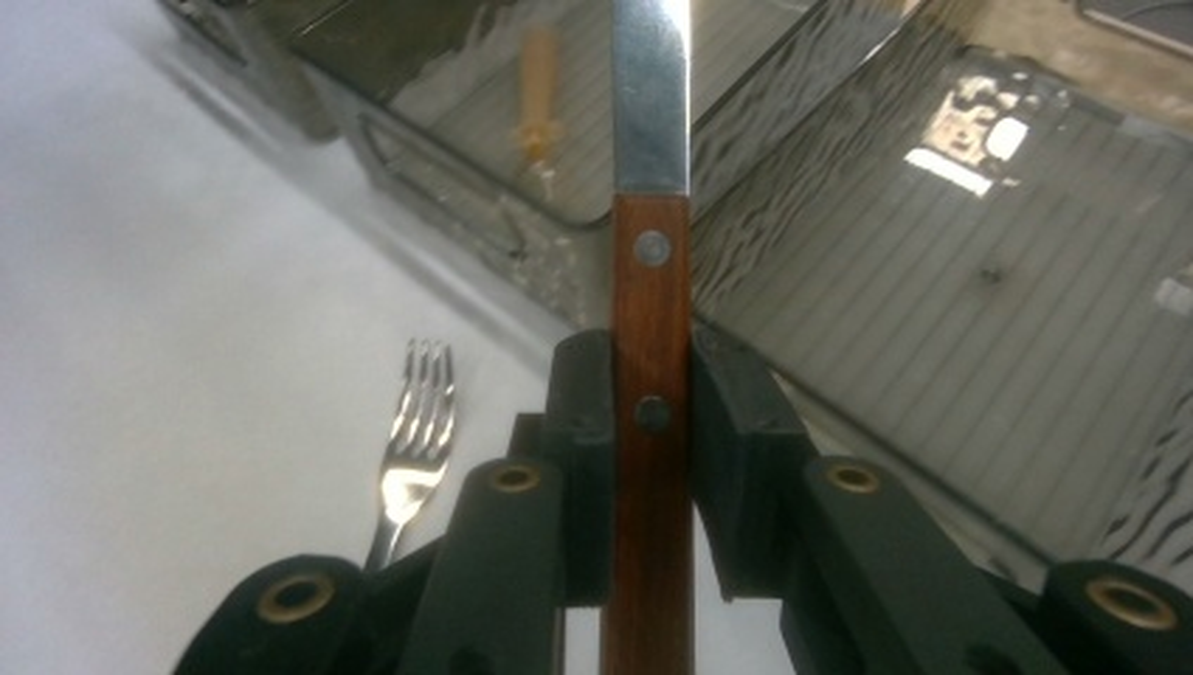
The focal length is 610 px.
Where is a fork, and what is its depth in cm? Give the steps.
Location: (423, 420)
Endpoints: (387, 453), (445, 465)
Span in pixels = sqrt((445 - 387)^2 + (465 - 453)^2) = 59 px
True span ≈ 2.3 cm
Distance = focal length * true span / span in pixels = 610 * 2.3 / 59 = 23.8 cm
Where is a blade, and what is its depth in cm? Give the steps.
Location: (651, 108)
Endpoints: (614, 97), (687, 97)
Span in pixels = 687 - 614 = 73 px
True span ≈ 1.1 cm
Distance = focal length * true span / span in pixels = 610 * 1.1 / 73 = 9.2 cm
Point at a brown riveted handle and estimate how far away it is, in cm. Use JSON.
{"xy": [648, 611], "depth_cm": 8.4}
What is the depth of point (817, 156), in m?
0.222
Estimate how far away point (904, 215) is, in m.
0.266
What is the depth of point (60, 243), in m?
0.289
